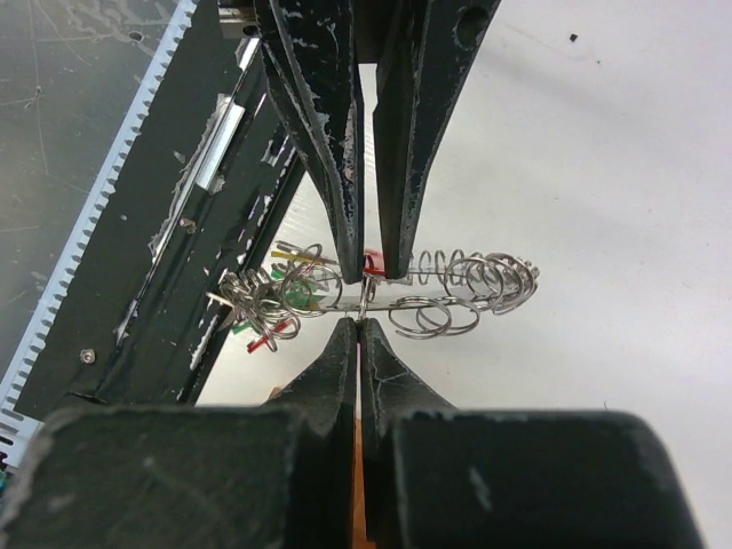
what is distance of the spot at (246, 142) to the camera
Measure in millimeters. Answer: 344
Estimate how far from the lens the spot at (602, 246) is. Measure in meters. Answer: 0.365
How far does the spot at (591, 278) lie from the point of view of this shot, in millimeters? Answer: 366
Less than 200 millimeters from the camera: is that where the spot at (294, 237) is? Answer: nope
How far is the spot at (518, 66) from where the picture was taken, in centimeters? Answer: 35.7
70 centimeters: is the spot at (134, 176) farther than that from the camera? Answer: nope
